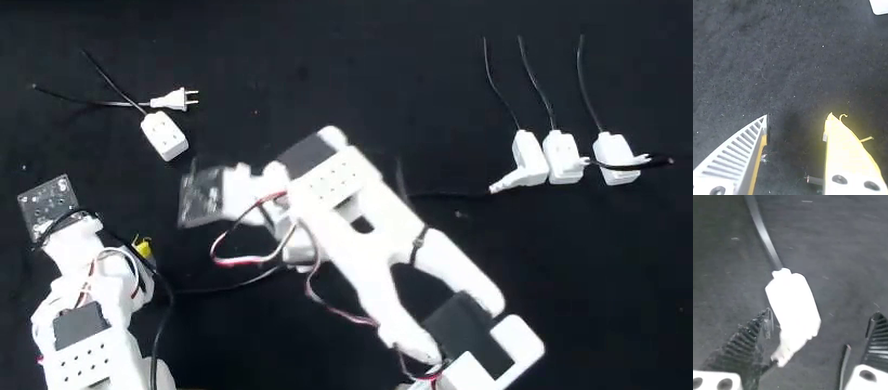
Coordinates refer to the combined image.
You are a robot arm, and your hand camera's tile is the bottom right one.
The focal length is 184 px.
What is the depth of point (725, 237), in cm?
14.2
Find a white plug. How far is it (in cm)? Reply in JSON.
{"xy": [791, 311], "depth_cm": 16.9}
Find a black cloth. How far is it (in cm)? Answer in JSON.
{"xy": [854, 243], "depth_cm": 14.3}
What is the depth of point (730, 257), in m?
0.149
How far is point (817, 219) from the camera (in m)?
0.136
